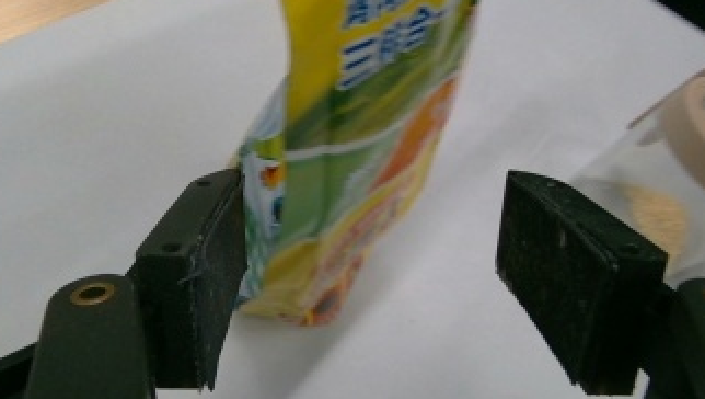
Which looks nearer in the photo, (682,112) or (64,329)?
(64,329)

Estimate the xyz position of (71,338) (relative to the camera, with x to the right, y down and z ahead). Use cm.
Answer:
(-3.6, 1.8, 5.8)

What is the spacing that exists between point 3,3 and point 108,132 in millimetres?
130

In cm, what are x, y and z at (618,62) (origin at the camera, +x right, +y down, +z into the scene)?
(22.8, -11.8, 41.9)

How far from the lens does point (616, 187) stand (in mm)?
276

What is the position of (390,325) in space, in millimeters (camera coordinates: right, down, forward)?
(18, 59, 225)

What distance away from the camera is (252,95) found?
273mm

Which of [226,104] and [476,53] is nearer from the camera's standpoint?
[226,104]

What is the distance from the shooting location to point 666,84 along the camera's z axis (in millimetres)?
424

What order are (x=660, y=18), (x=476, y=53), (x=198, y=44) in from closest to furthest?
(x=198, y=44)
(x=476, y=53)
(x=660, y=18)

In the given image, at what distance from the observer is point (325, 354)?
0.680ft

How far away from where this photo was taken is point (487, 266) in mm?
261

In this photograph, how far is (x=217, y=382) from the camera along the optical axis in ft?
0.613

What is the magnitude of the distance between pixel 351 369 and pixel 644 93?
35.3cm

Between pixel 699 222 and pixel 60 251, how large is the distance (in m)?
0.297

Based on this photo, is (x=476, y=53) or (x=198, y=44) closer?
(x=198, y=44)

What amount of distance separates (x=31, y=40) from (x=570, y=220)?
0.919 ft

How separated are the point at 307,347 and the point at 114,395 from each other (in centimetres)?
16.2

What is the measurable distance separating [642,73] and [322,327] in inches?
14.79

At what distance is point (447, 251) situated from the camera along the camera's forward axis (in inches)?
10.17

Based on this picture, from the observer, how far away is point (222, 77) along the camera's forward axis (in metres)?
0.272

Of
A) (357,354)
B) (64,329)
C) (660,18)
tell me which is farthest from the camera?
(660,18)

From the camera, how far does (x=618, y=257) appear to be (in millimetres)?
72
